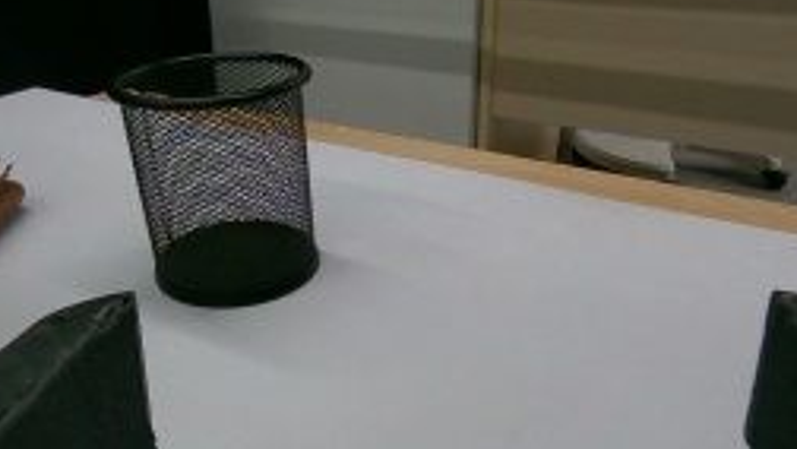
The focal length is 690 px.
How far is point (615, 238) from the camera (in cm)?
37.5
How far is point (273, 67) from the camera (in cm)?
33.3
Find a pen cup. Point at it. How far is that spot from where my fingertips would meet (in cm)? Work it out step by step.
Where the fingertips would meet: pixel (441, 330), depth ≈ 11.2 cm
Pen cup: pixel (213, 112), depth ≈ 28.0 cm
Ahead = object depth - fingertip depth = 28.0 - 11.2 = 16.8 cm
Right of the fingertips ≈ -7.9 cm
Down from the fingertips ≈ -7.7 cm
Distance = √(ahead² + right² + down²) = √(16.8² + (-7.9)² + (-7.7)²) = 20.1 cm
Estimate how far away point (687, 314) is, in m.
0.310
